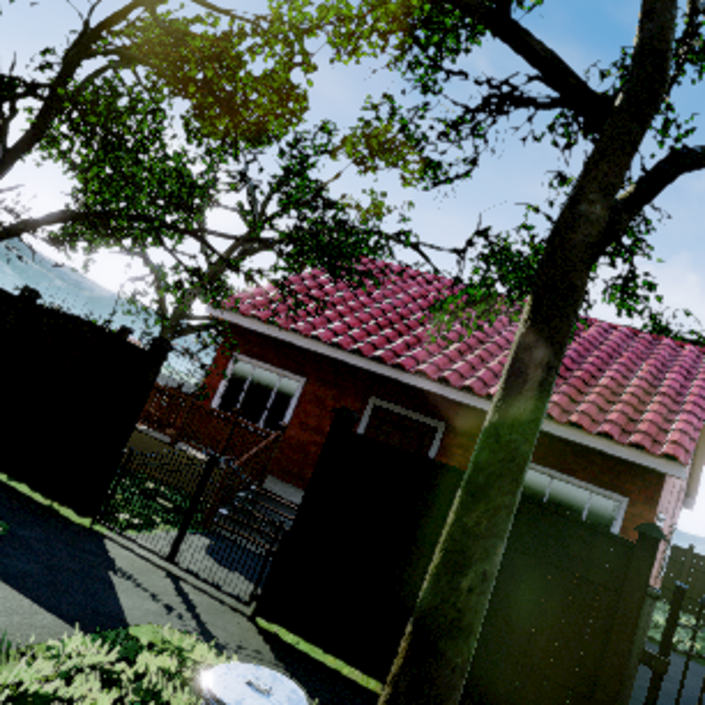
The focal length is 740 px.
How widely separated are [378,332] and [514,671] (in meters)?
9.22

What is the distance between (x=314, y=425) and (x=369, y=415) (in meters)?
1.27

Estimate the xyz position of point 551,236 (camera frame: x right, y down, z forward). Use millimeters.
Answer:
(1785, -1044, 6295)

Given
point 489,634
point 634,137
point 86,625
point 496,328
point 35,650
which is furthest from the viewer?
point 496,328

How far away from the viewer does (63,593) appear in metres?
8.14

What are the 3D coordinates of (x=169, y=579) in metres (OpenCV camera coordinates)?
(-2.18, 2.70, 9.81)

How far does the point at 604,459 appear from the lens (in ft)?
43.7

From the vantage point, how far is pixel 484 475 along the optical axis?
592cm

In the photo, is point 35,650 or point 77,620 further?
point 77,620

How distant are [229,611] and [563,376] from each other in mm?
8462

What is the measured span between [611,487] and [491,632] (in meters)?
5.93

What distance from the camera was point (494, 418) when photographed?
19.7 ft

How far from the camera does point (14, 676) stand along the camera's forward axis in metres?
6.34

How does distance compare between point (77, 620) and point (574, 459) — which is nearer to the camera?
point (77, 620)

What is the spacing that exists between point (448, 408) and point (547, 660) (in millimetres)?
7223

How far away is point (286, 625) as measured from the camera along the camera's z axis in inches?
362

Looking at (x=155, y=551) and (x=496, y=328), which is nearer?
(x=155, y=551)

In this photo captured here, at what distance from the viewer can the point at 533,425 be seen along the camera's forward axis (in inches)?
235

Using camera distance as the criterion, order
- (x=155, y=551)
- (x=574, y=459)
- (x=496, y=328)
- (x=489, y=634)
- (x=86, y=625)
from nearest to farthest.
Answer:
(x=86, y=625), (x=489, y=634), (x=155, y=551), (x=574, y=459), (x=496, y=328)

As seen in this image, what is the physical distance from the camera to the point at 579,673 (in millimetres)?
7728

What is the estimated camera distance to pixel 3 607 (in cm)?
738

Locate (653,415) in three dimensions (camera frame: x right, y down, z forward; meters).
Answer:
(5.63, 1.12, 13.47)

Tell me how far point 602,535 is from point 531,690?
5.54ft
